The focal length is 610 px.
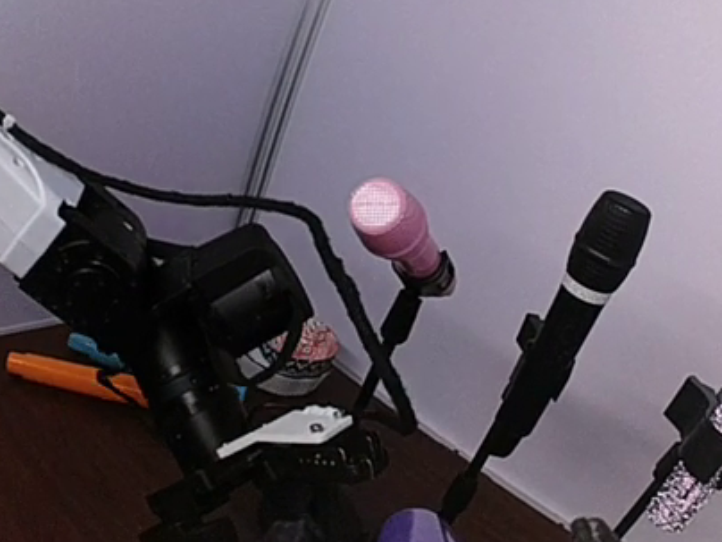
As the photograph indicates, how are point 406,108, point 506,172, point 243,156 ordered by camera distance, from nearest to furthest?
1. point 506,172
2. point 406,108
3. point 243,156

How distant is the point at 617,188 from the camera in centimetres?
66.7

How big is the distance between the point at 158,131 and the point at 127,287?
1.770 ft

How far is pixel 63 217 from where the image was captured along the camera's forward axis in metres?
0.298

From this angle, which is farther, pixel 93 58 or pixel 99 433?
pixel 93 58

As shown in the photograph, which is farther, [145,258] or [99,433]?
[99,433]

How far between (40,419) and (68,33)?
0.435 m

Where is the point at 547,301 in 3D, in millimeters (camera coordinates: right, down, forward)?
(234, 40, 739)

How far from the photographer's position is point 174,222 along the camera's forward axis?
909mm

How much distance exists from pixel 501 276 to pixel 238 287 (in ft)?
1.596

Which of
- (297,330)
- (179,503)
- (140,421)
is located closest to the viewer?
(179,503)

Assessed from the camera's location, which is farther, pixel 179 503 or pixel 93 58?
pixel 93 58

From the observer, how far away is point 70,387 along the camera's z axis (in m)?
0.641

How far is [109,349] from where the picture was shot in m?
0.341

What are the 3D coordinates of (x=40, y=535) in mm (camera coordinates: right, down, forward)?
(-299, 245, 475)

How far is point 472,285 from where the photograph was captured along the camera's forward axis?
0.798m

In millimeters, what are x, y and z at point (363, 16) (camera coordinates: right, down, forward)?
(-1, -374, 846)

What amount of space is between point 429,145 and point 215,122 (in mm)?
324

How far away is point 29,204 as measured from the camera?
0.950 ft

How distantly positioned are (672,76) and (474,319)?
0.404m

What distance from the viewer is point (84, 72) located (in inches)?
26.15

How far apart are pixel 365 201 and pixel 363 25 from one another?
1.917ft

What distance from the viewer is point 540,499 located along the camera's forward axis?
77.3 centimetres
